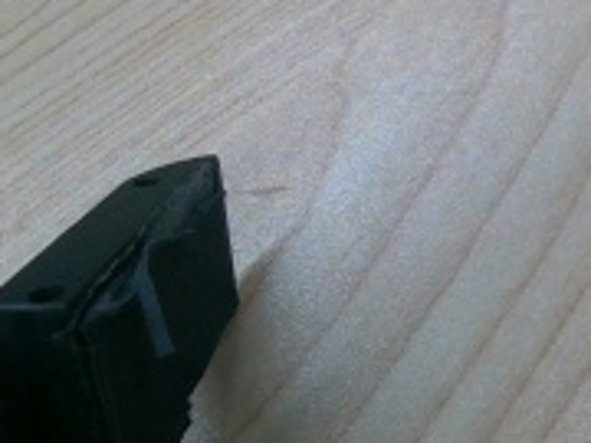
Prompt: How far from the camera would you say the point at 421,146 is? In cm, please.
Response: 11.2 cm

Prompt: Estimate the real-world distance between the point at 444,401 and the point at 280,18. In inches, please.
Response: 2.8 in

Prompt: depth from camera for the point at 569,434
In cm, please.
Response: 9.0 cm

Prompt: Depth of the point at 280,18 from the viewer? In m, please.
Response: 0.127 m

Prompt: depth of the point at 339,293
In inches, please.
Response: 4.1 in

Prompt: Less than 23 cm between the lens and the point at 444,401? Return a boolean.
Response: true

